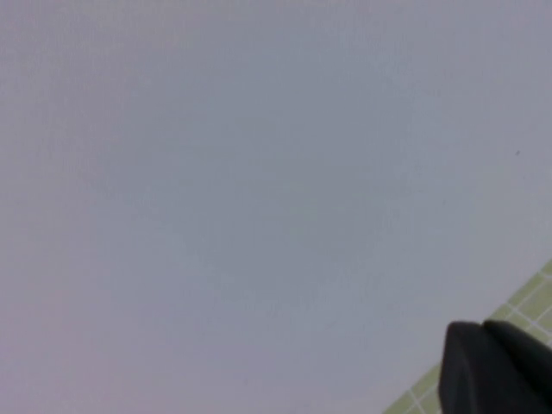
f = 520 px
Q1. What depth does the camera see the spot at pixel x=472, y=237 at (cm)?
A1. 51.7 cm

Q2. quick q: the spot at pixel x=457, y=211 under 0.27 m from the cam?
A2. no

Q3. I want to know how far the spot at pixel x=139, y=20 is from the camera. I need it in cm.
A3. 38.1 cm

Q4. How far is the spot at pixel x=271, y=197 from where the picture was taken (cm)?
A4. 46.5 cm

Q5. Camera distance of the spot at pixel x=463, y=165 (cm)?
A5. 47.9 cm

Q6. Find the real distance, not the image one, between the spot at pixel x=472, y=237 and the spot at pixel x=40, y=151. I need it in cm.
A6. 40.0 cm

